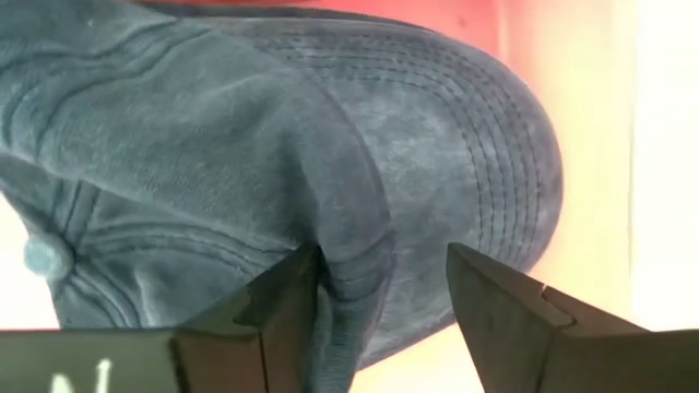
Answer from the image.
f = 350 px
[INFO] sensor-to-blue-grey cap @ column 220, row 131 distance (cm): 10.6
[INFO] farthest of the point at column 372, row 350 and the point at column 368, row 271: point at column 372, row 350
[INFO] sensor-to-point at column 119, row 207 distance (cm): 11.6
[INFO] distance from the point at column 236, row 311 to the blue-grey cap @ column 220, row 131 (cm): 6.1
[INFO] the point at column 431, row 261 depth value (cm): 12.8
